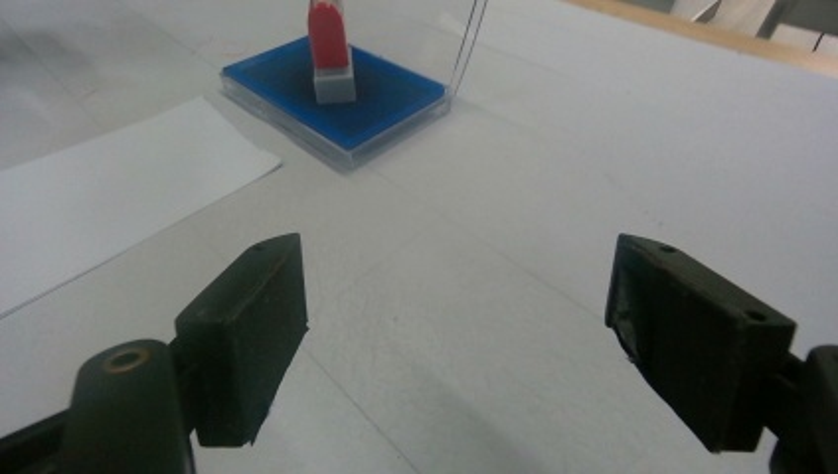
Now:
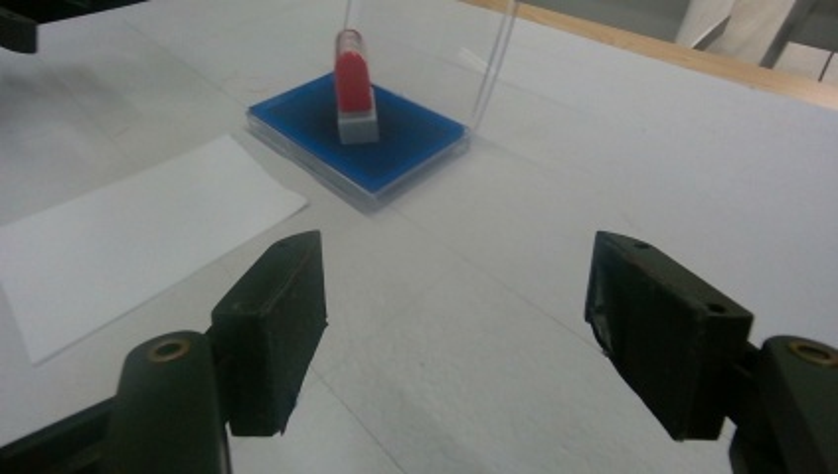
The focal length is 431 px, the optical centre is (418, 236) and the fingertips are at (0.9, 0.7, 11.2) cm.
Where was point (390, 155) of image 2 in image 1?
[367, 114]
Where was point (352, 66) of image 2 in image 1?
[326, 18]
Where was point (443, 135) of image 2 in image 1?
[423, 95]
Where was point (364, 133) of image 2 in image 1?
[341, 92]
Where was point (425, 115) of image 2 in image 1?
[404, 75]
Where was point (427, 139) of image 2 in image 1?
[406, 99]
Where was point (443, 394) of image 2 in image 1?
[416, 347]
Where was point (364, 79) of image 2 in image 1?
[340, 34]
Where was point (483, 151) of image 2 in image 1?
[464, 112]
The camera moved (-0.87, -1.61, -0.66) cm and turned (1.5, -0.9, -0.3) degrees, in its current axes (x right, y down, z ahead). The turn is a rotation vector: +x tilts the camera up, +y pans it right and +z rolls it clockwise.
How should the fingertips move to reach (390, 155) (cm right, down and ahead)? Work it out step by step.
Match in image 1: (367, 114)
Lens distortion: small
Corrected for the turn = (367, 114) rotated by (-1.5, 0.9, 0.3) degrees = (375, 126)
Shift in y = 126 - 155 = -29 px
Pixels from centre = 126 - 236 = -110 px
Depth = (focal length * move down - pixels from centre * move ahead) / shift = (431 * (-1.61) - (-110) * (-0.66)) / (-29) = (-693.91 - 72.6) / (-29) = -766.51 / (-29) = 26.4 cm
Right of the camera = (x - centre x) * depth / focal length = (390 - 418) * 26.4 / 431 = -1.7 cm
Down from the camera = (y - centre y) * depth / focal length = (155 - 236) * 26.4 / 431 = -5.0 cm
Offset = (right, down, depth) - fingertips = (-1.7, -5.0, 26.4) - (0.9, 0.7, 11.2) = (-2.6, -5.7, 15.2) cm
Between the fingers? no
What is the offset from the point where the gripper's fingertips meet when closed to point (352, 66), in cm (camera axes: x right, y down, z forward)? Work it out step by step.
Match in image 1: (326, 18)
Lens distortion: small
Corrected for the turn = (326, 18) rotated by (-1.5, 0.9, 0.3) degrees = (335, 32)
Shift in y = 32 - 66 = -34 px
Pixels from centre = 32 - 236 = -204 px
Depth = (focal length * move down - pixels from centre * move ahead) / shift = (431 * (-1.61) - (-204) * (-0.66)) / (-34) = (-693.91 - 134.64) / (-34) = -828.55 / (-34) = 24.4 cm
Right of the camera = (x - centre x) * depth / focal length = (352 - 418) * 24.4 / 431 = -3.7 cm
Down from the camera = (y - centre y) * depth / focal length = (66 - 236) * 24.4 / 431 = -9.6 cm
Offset = (right, down, depth) - fingertips = (-3.7, -9.6, 24.4) - (0.9, 0.7, 11.2) = (-4.6, -10.3, 13.2) cm
Between the fingers? no
